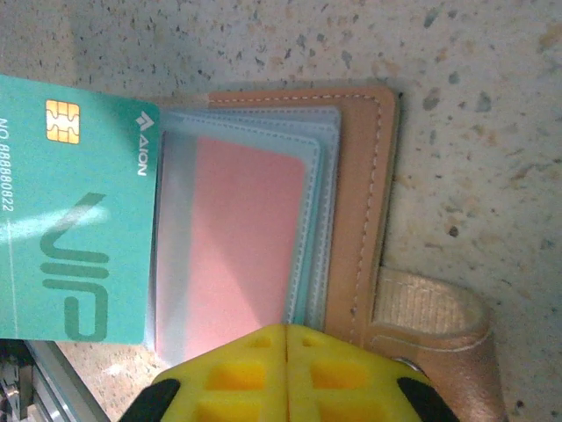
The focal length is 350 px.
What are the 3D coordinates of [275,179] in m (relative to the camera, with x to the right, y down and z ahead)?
(-0.002, -0.009, 0.090)

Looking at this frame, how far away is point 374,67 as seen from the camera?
0.08 meters

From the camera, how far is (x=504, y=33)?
62 millimetres

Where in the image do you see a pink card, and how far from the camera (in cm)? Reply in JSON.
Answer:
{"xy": [241, 247], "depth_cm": 9.9}

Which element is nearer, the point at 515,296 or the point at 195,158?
the point at 515,296

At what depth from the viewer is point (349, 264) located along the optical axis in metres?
0.08

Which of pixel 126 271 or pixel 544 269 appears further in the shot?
pixel 126 271

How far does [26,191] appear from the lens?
0.10 meters

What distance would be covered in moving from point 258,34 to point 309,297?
75 mm

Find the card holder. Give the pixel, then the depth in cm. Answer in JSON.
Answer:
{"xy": [356, 202], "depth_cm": 8.0}

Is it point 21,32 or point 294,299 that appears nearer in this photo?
point 294,299

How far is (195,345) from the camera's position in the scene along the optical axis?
0.12 metres

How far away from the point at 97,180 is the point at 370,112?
81 mm

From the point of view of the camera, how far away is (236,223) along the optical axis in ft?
0.33

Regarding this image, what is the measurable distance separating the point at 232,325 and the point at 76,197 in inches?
2.43

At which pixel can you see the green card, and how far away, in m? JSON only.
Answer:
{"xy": [75, 220], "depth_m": 0.107}

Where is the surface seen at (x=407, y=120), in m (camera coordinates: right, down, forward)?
(0.027, -0.020, 0.075)

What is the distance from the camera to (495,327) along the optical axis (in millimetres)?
68

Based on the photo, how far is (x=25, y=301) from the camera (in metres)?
0.11
